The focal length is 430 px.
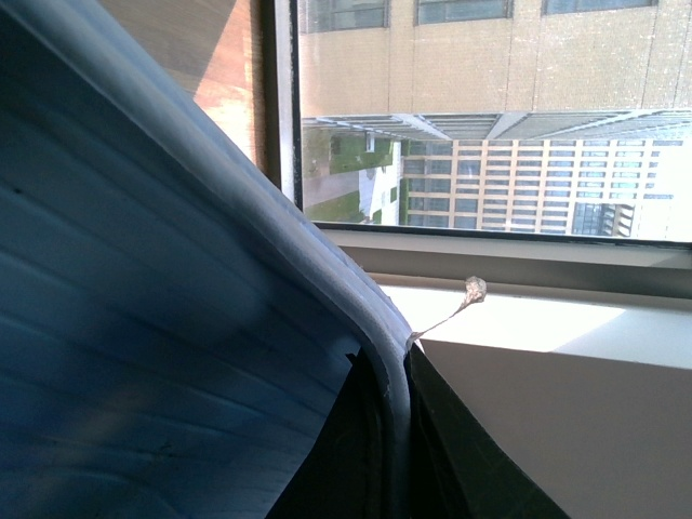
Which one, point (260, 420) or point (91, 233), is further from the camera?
point (260, 420)

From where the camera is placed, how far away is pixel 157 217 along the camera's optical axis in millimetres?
73

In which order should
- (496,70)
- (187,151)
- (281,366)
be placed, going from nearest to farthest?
1. (187,151)
2. (281,366)
3. (496,70)

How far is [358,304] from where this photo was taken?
0.077 m

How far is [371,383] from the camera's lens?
79 millimetres

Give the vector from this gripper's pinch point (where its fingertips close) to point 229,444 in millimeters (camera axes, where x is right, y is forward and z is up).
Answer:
(-37, 3, -23)

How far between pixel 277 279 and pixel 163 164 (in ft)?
0.095

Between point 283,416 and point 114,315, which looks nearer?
point 114,315

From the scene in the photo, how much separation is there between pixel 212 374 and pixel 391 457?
0.146 ft

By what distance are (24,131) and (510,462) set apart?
0.288ft

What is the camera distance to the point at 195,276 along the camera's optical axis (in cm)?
8.0

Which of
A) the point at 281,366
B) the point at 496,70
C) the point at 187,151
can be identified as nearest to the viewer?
the point at 187,151

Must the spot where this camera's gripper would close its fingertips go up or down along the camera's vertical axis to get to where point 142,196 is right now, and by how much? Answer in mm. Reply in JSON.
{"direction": "up", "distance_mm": 33}

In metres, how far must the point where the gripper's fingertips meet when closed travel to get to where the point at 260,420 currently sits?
0.034

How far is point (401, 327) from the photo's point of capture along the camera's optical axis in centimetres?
8.8

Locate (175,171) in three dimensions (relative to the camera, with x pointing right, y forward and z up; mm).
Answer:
(-27, 68, 15)

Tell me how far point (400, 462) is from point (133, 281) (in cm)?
5.7

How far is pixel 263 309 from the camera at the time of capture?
0.088m

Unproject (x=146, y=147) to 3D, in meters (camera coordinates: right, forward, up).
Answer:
(-0.031, 0.066, 0.018)

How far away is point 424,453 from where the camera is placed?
0.069 m

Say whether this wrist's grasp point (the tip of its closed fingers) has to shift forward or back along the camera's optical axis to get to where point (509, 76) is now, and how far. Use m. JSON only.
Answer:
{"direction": "forward", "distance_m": 0.875}

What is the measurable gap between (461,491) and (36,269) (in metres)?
0.077

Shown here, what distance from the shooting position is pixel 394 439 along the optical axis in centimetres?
7.2

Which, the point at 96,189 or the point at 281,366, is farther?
the point at 281,366

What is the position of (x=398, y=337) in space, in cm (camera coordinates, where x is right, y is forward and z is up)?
(1.0, 8.3, -1.4)

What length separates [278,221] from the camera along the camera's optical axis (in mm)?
71

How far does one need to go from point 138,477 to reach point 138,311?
1.78 inches
